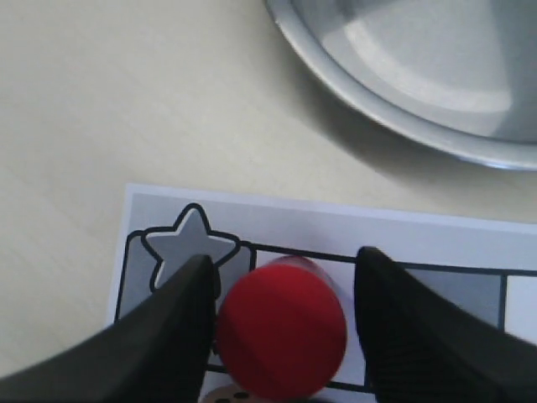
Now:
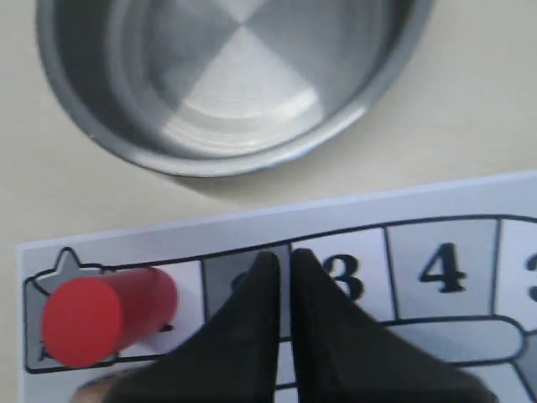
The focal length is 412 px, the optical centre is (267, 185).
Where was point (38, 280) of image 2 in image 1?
[149, 237]
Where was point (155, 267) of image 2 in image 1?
[310, 260]
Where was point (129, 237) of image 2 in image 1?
[281, 211]
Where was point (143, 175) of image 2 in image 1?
[315, 137]
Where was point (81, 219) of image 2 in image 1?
[221, 173]
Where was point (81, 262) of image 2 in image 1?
[211, 228]
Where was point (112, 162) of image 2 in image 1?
[276, 110]
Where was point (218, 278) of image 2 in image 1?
hidden
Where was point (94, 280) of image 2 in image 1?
[311, 275]
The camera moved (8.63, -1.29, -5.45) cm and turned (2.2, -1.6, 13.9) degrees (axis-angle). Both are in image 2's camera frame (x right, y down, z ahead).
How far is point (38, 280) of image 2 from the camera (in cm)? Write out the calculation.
Match in image 1: (149, 237)
Lens distortion: small
With the camera's turn undone = (149, 237) rotated by (-2.2, 1.6, -13.9) degrees = (178, 278)
Disparity in x = 178 - 38 = 140 px
Pixels from centre = 178 - 267 = -89 px
Depth = (focal length * move right - pixels from centre * move ahead) / disparity = (412 * 8.63 - (-89) * (-5.45)) / 140 = (3555.56 - 485.05) / 140 = 3070.51 / 140 = 21.9 cm
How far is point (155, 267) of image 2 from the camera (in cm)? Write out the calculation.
Match in image 1: (310, 260)
Lens distortion: small
With the camera's turn undone = (310, 260) rotated by (-2.2, 1.6, -13.9) degrees = (341, 263)
Disparity in x = 341 - 155 = 186 px
Pixels from centre = 341 - 267 = 74 px
Depth = (focal length * move right - pixels from centre * move ahead) / disparity = (412 * 8.63 - 74 * (-5.45)) / 186 = (3555.56 - (-403.3)) / 186 = 3958.86 / 186 = 21.3 cm
